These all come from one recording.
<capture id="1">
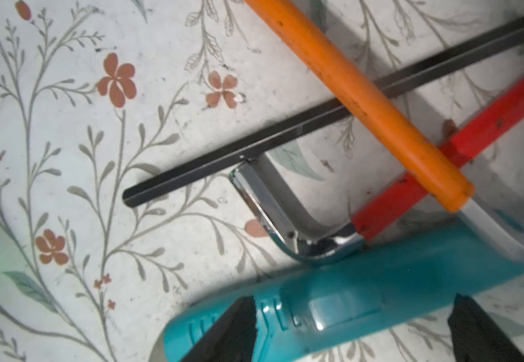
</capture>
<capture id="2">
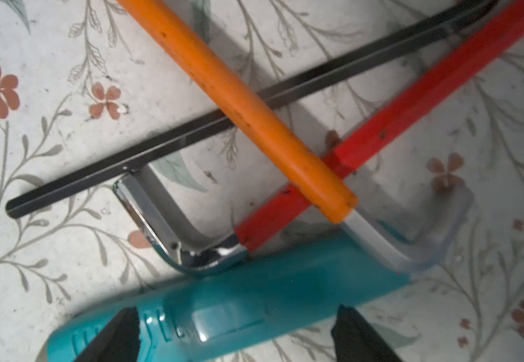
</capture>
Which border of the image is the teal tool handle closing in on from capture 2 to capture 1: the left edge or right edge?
right edge
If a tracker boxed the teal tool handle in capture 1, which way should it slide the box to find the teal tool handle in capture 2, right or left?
left
